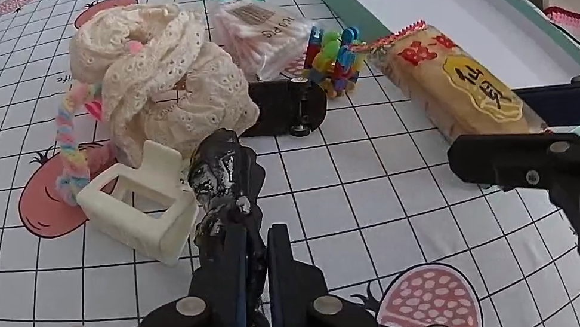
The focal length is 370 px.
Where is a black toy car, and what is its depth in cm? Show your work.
Location: (289, 107)
Endpoints: (285, 79), (286, 134)
Size in the image = √((286 - 285)² + (134 - 79)²) = 55 px
True size ≈ 3.3 cm
Distance = focal length × true size / size in the image = 370 × 3.3 / 55 = 22.2 cm
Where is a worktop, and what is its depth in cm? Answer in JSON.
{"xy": [373, 208], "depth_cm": 19.0}
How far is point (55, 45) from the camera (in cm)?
30.8
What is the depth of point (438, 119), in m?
0.143
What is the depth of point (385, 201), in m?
0.193
